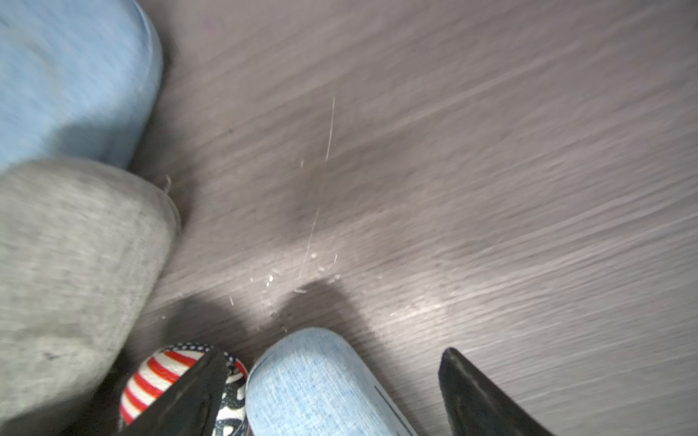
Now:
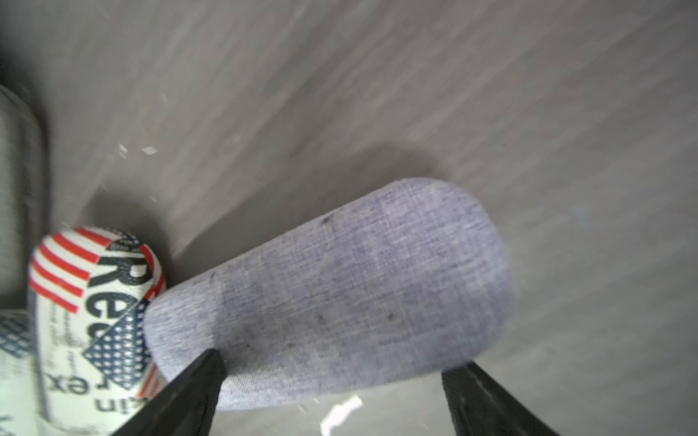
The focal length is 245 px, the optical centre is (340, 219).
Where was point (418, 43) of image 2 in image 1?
[569, 309]
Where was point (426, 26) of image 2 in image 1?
[579, 301]
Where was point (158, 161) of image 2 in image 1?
[306, 298]
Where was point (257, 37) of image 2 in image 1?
[449, 248]
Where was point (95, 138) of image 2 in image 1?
[240, 251]
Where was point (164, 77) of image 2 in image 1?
[344, 235]
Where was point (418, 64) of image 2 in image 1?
[564, 322]
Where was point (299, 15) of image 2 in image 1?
[490, 250]
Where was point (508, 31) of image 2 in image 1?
[629, 329]
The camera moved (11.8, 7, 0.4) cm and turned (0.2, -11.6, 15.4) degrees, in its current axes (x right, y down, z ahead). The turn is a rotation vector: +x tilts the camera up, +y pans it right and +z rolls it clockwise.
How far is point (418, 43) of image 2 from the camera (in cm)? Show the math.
In image 1: (569, 309)
Lens distortion: small, but non-square pixels can throw off triangulation
Estimated depth ≈ 9.4 cm
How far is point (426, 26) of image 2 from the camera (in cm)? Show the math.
In image 1: (579, 301)
Lens distortion: small, but non-square pixels can throw off triangulation
Estimated depth ≈ 9.2 cm
